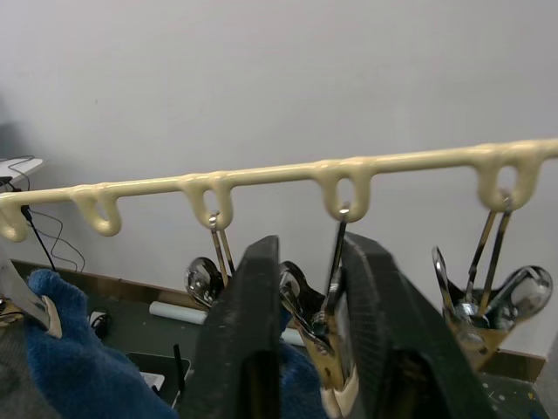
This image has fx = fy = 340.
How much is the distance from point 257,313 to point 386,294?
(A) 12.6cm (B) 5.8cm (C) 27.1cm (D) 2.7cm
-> D
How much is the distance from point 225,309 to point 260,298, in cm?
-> 0.7cm.
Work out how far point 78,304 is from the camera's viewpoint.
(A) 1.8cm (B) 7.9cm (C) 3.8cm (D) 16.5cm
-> D
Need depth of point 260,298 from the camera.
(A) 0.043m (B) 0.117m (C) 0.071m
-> C
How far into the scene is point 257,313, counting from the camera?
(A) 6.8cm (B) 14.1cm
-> A
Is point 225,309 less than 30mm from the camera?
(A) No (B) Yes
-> A
